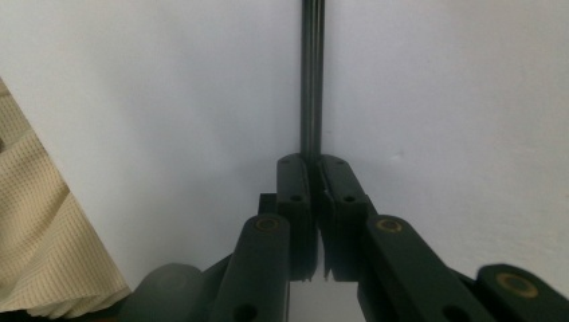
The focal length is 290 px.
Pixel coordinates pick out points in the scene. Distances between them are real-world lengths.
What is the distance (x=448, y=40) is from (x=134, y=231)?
139mm

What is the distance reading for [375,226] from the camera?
0.070 metres

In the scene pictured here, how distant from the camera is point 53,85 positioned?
0.112m

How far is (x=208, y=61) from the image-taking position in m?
0.105

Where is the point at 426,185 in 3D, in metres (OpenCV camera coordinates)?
(0.053, 0.009, 0.107)

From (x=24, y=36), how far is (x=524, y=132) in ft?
0.604

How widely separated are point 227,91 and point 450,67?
0.255 feet

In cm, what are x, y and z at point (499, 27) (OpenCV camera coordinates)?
(7.1, -4.4, 9.4)

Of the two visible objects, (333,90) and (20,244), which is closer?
(333,90)

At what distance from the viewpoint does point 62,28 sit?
10.7 centimetres

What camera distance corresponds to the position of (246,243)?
65 mm

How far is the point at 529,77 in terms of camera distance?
96mm

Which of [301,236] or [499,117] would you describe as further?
[499,117]

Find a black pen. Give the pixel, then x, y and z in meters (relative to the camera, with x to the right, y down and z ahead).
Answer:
(312, 74), at (0.010, -0.029, 0.097)

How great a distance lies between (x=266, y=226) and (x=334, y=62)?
62 millimetres

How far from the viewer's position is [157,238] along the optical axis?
4.78 inches

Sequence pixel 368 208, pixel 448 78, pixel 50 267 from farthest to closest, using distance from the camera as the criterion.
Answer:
1. pixel 50 267
2. pixel 448 78
3. pixel 368 208

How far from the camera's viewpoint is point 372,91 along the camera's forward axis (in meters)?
0.102
